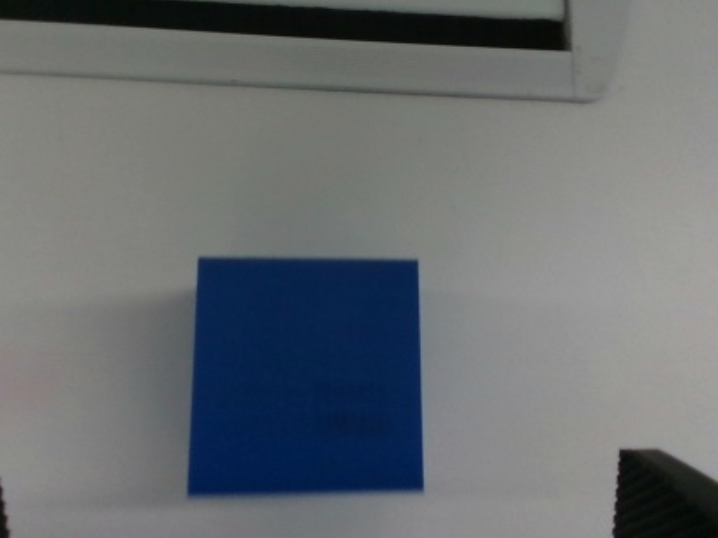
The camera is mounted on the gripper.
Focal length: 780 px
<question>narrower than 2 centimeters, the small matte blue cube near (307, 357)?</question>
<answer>No</answer>
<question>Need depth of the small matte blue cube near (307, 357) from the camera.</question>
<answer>Approx. 7.1 inches</answer>
